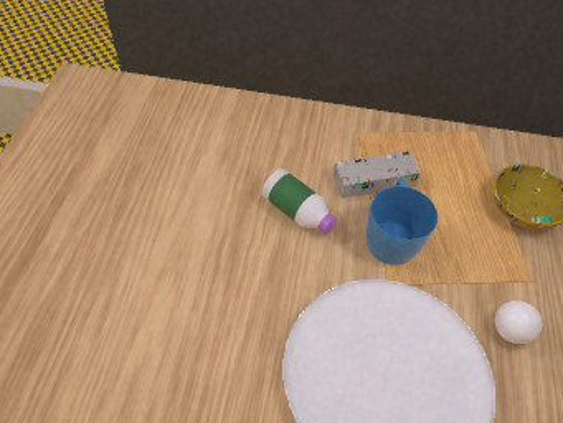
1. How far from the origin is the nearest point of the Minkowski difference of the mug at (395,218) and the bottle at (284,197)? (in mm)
44
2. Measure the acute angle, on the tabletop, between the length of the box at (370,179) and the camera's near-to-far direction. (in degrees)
73
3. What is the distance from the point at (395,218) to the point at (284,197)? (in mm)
178
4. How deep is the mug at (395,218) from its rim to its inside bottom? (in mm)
80
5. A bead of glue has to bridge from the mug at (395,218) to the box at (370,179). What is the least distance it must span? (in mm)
20
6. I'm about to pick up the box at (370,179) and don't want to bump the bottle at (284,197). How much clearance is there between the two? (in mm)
42
